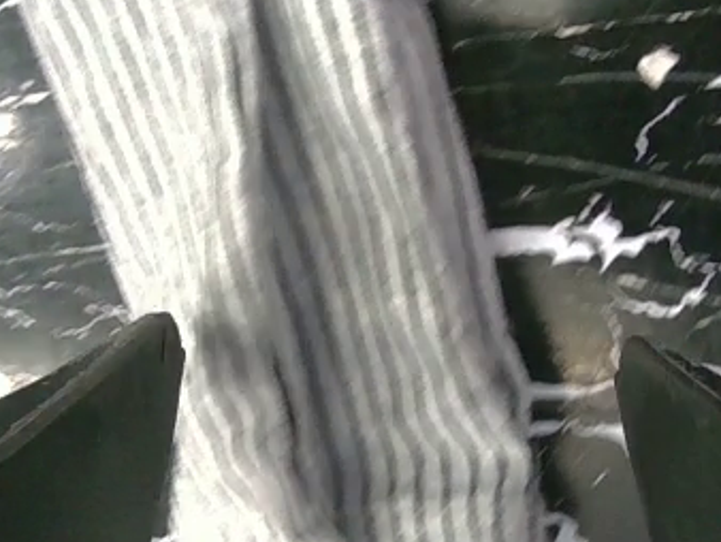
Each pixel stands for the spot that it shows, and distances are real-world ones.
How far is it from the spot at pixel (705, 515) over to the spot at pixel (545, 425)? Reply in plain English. Best guess: 85 mm.
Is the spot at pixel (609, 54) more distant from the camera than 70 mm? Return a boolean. True
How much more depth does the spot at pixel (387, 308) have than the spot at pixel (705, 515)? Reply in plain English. Around 62 mm deeper.
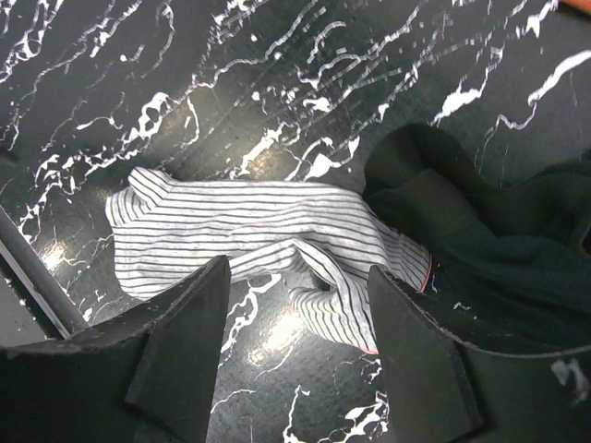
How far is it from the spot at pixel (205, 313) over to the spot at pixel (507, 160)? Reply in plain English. Best guess: 237 mm.
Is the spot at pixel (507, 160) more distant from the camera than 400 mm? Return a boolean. False
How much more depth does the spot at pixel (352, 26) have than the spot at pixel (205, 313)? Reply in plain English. Around 169 mm deeper.
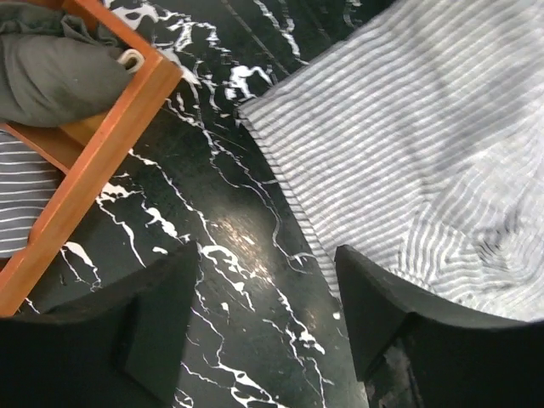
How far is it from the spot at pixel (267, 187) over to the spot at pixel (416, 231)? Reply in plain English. Best guess: 118 mm.
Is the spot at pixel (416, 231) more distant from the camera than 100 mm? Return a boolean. True
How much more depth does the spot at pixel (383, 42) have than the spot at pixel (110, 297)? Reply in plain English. Around 139 mm deeper.
